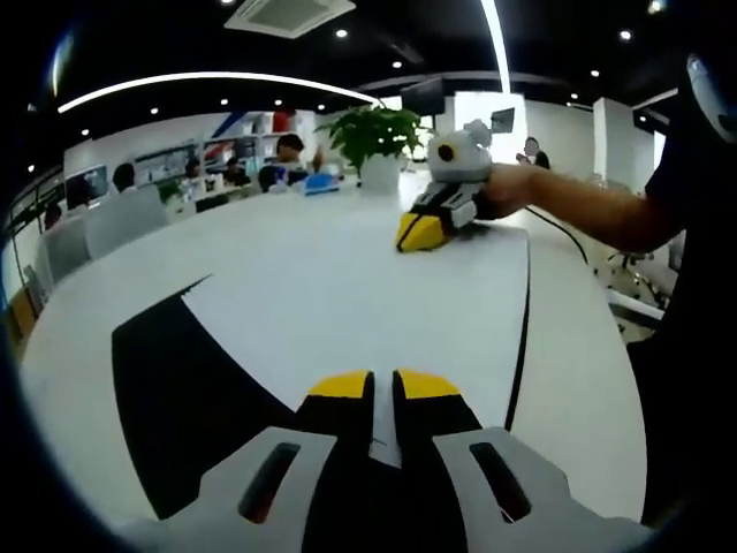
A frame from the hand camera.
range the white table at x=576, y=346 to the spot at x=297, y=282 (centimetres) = 24.2
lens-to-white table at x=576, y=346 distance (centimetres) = 12.4
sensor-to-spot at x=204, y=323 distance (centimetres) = 16.4
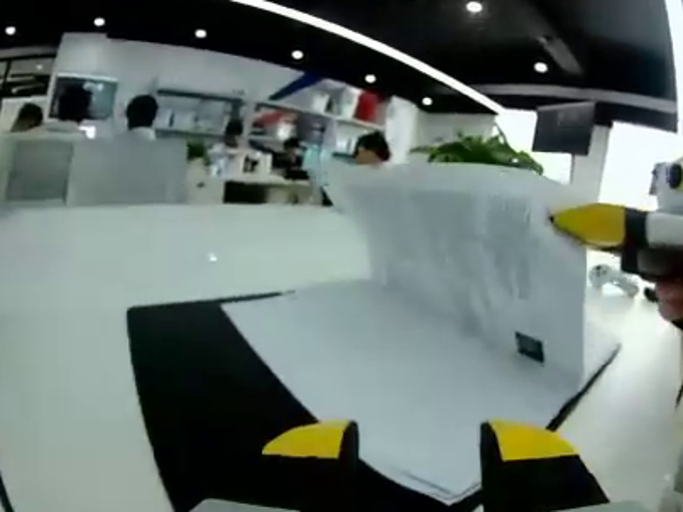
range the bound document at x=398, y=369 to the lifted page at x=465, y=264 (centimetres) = 11.7
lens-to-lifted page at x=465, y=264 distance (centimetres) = 31.7
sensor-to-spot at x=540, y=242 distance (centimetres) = 22.6
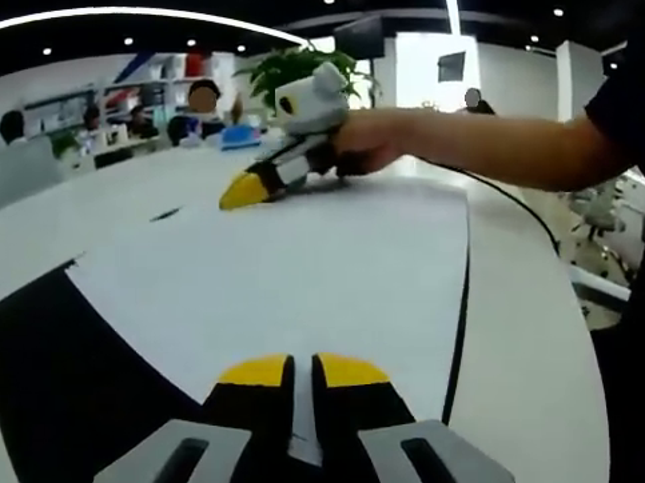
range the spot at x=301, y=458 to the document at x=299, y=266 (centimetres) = 13.5
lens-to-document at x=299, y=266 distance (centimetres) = 19.9
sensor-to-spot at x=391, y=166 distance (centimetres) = 52.9
